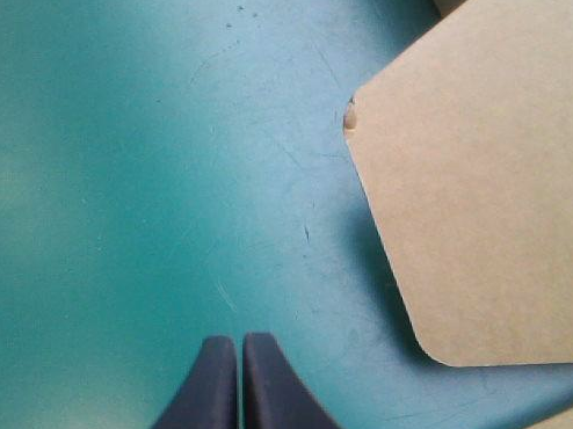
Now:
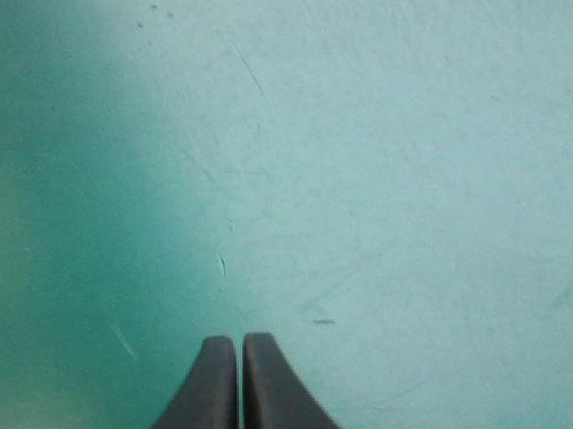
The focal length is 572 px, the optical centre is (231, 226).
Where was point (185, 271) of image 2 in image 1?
[274, 241]
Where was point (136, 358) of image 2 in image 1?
[235, 313]
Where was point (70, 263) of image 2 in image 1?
[177, 234]
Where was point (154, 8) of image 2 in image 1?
[241, 9]
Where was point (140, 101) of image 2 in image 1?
[231, 94]
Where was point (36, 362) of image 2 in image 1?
[154, 315]
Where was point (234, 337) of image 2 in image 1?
[318, 296]
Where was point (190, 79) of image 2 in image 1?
[274, 73]
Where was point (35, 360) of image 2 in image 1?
[153, 313]
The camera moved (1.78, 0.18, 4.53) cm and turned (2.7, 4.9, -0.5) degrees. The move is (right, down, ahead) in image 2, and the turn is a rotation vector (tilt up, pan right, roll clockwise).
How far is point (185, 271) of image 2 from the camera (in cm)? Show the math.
Match in image 1: (274, 241)
Lens distortion: small
Corrected for the turn = (274, 241) rotated by (-2.7, -4.9, 0.5) degrees = (225, 268)
Shift in x = 225 - 185 = 40 px
Pixels from centre = 225 - 231 = -6 px
Depth = (focal length × move right - pixels from centre × move ahead) / shift = (572 × 1.78 - (-6) × 4.53) / 40 = (1018.16 - (-27.18)) / 40 = 1045.34 / 40 = 26.1 cm
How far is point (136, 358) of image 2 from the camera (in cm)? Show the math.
Match in image 1: (235, 313)
Lens distortion: small
Corrected for the turn = (235, 313) rotated by (-2.7, -4.9, 0.5) degrees = (185, 341)
Shift in x = 185 - 136 = 49 px
Pixels from centre = 185 - 231 = -46 px
Depth = (focal length × move right - pixels from centre × move ahead) / shift = (572 × 1.78 - (-46) × 4.53) / 49 = (1018.16 - (-208.38)) / 49 = 1226.54 / 49 = 25.0 cm
